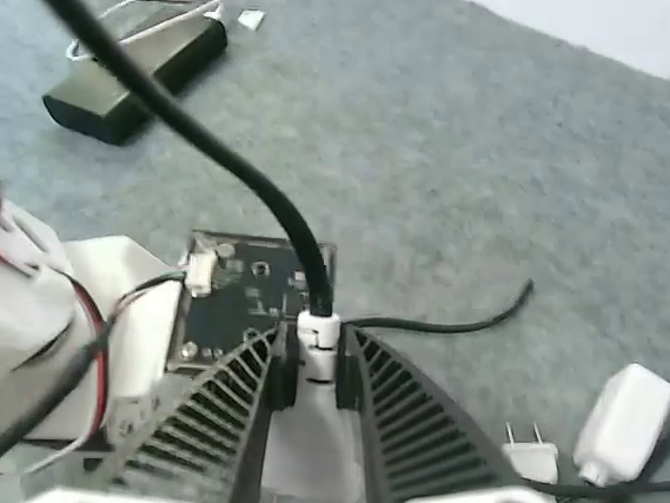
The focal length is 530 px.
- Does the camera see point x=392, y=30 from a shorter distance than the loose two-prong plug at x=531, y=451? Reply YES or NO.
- NO.
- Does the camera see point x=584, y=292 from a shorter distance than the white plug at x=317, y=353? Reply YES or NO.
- NO.
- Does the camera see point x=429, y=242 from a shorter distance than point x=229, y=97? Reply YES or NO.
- YES.
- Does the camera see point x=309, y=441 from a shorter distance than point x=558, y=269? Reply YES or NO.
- YES.
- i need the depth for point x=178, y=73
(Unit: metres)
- Around 0.416 m.
